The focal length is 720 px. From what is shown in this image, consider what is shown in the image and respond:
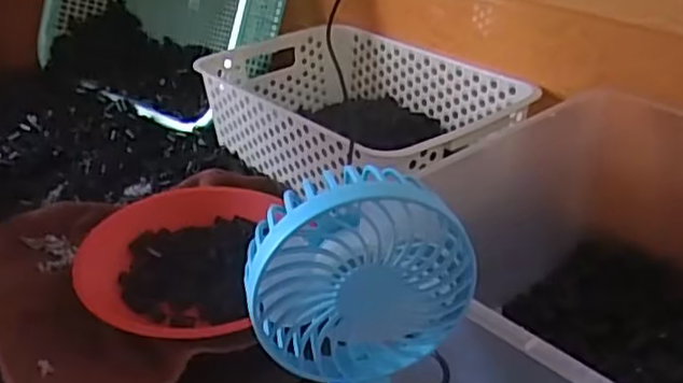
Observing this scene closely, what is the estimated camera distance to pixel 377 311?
13.50 inches

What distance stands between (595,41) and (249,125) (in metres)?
0.32

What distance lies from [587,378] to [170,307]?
0.35 m

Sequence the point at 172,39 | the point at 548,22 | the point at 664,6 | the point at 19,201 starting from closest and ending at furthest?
the point at 664,6 → the point at 548,22 → the point at 19,201 → the point at 172,39

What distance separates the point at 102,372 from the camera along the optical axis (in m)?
0.51

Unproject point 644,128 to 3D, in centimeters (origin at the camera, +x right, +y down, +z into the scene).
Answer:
(24.3, -5.0, 57.5)

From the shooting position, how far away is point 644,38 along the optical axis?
1.869 feet

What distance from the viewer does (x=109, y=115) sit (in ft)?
2.87

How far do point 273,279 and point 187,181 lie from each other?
419 millimetres

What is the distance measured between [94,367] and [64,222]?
0.623 feet

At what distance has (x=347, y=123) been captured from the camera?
75.6cm

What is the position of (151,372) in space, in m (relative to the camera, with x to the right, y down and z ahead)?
(-0.134, 0.128, 0.505)

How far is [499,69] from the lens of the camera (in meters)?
0.69

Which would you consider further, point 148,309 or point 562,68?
point 562,68

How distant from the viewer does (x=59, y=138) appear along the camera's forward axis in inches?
32.42

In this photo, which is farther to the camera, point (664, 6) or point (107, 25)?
point (107, 25)

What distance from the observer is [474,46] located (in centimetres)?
69.7

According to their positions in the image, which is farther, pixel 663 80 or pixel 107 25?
pixel 107 25

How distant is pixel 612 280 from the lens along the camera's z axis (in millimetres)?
537

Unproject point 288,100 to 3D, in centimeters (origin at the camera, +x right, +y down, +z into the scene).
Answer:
(-6.2, -10.6, 83.8)

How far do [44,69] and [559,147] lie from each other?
738 mm

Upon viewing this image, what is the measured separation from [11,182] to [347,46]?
15.72 inches

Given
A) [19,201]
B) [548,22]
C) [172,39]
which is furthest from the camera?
[172,39]
